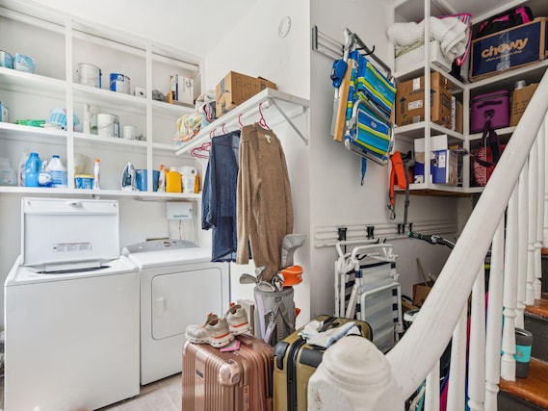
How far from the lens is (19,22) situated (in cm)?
254

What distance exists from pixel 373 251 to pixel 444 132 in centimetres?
111

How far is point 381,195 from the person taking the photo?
2350 millimetres

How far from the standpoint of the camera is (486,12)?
2.40 meters

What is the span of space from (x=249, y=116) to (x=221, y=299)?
1612 millimetres

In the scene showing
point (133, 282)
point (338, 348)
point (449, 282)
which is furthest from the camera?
point (133, 282)

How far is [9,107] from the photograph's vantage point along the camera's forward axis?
248 cm

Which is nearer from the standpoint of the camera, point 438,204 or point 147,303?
point 147,303

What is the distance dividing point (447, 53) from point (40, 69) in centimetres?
341

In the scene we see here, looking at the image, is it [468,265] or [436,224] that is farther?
[436,224]

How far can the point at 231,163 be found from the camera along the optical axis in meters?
2.01

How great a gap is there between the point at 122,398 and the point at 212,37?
3.13 m

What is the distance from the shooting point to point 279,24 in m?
2.09

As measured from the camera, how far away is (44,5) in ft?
7.88

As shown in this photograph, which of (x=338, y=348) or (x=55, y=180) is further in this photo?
(x=55, y=180)

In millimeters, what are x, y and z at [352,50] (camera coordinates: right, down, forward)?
(482, -954, 1749)

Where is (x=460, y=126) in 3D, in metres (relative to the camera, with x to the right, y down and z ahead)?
(1.64, -0.69, 2.45)

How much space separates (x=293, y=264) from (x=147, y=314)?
4.19ft

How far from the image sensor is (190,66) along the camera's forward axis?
3.22 meters

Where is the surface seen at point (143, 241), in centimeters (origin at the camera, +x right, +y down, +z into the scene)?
(-133, 37, 302)

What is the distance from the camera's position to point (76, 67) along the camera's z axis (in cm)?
274

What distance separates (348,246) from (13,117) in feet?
9.64

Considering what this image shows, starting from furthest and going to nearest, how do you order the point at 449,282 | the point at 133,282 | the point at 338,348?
the point at 133,282, the point at 449,282, the point at 338,348
